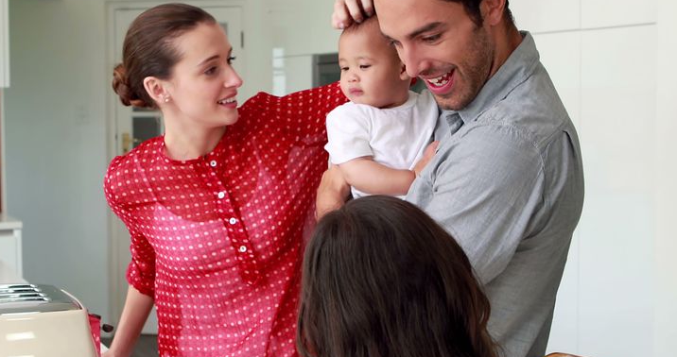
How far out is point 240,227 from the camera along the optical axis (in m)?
2.03

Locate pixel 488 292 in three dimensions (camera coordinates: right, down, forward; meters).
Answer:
(0.22, 0.17, 1.51)

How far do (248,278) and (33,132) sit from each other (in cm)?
442

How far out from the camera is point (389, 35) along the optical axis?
4.97ft

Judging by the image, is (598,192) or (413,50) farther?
(598,192)

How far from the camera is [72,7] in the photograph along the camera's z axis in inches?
236

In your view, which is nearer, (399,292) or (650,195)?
(399,292)

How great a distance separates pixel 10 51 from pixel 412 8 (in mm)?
5054

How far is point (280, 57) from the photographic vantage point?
220 inches

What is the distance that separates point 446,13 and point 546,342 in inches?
23.5

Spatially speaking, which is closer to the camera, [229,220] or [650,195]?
[229,220]

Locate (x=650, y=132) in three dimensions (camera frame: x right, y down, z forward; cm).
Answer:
(96, -14, 314)

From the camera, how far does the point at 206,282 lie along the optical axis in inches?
80.9

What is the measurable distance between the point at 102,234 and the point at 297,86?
5.59 feet

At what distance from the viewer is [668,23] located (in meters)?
2.73

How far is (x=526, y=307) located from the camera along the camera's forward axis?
1542mm

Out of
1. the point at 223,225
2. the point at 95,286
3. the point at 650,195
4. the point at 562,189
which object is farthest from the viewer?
the point at 95,286

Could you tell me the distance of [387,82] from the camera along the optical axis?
6.70 feet

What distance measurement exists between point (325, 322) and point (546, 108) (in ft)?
1.74

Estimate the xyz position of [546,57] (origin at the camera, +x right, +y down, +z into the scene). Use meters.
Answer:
(0.73, -0.42, 3.53)

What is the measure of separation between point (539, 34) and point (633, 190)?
0.68 meters

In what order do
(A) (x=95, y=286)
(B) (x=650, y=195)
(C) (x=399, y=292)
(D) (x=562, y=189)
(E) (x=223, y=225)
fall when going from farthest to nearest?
1. (A) (x=95, y=286)
2. (B) (x=650, y=195)
3. (E) (x=223, y=225)
4. (D) (x=562, y=189)
5. (C) (x=399, y=292)

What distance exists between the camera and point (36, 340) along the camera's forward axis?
164cm
